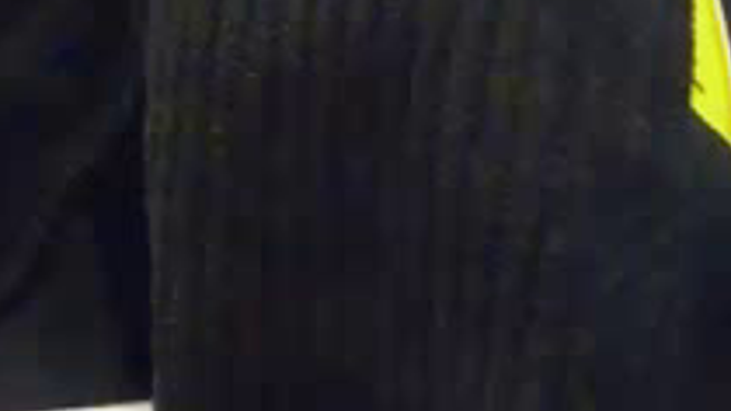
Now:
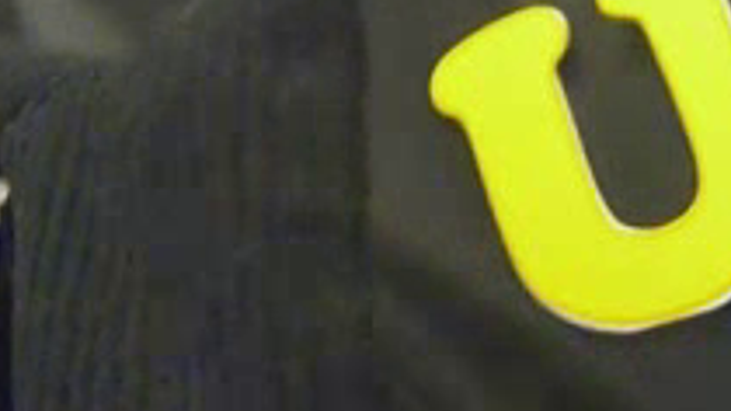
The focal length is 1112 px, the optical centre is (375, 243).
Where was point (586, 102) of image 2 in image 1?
hidden
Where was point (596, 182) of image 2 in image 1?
hidden
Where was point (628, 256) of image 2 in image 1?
hidden
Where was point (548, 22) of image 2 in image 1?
out of view
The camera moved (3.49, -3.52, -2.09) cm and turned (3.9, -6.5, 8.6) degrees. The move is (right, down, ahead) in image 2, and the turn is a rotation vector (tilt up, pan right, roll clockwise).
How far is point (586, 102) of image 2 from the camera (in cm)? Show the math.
Match in image 1: hidden, so can't triangulate
Estimated depth ≈ 86.8 cm
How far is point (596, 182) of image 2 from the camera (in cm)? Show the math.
Match in image 1: hidden, so can't triangulate
Estimated depth ≈ 85.9 cm
